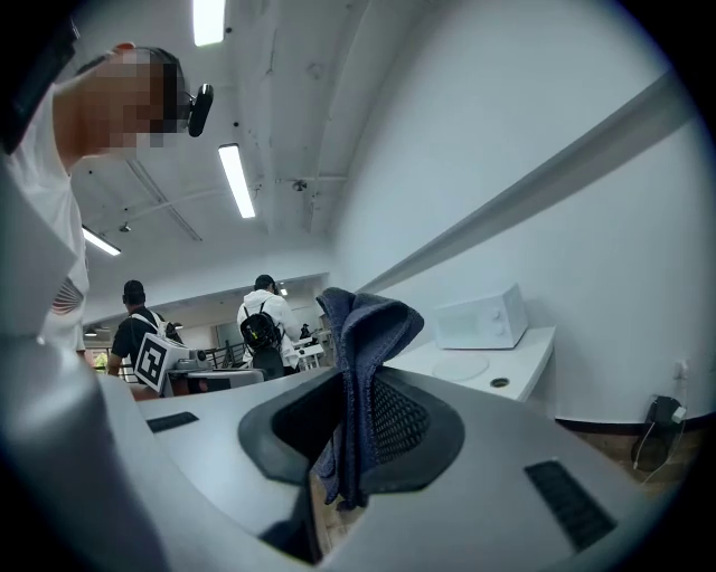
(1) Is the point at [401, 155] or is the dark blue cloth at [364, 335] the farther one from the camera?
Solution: The point at [401, 155] is more distant.
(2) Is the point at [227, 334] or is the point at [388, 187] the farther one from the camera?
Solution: The point at [227, 334] is more distant.
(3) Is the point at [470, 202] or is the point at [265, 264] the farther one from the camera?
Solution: The point at [265, 264] is more distant.
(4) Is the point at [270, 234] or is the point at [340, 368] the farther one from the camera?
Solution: The point at [270, 234] is more distant.
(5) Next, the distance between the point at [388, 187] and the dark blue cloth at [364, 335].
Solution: approx 1.78 meters
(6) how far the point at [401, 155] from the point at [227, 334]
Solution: About 5.64 meters apart.
